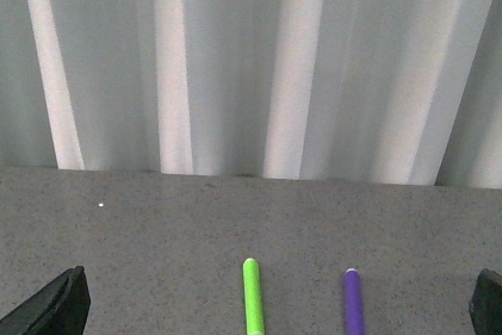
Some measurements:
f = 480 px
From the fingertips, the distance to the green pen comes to 36.7 centimetres.
